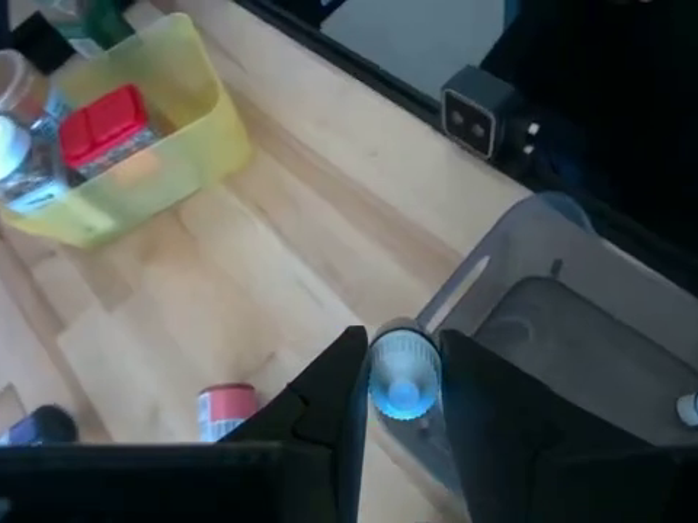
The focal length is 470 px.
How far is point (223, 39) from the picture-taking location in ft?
1.516

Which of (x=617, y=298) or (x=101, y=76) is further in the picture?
(x=101, y=76)

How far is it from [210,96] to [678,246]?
15.07 inches

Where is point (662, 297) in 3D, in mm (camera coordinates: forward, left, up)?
(267, -183, -21)

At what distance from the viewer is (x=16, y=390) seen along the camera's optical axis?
362mm

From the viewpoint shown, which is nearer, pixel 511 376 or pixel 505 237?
pixel 511 376

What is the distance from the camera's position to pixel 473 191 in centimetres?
32.5

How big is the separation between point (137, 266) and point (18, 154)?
0.366ft

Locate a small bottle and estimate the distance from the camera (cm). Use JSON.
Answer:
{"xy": [399, 385], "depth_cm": 9.5}

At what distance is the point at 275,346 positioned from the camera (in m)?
0.321

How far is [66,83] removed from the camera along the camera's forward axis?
40.5 centimetres

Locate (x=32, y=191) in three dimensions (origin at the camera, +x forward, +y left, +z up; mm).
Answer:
(333, 221, 49)

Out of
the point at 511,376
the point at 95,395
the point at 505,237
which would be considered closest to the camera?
the point at 511,376

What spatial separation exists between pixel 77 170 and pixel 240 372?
0.591 ft

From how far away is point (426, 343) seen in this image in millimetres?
104

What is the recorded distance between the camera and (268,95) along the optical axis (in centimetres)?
41.6

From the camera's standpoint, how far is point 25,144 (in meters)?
0.312

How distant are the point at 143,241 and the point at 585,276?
330 mm
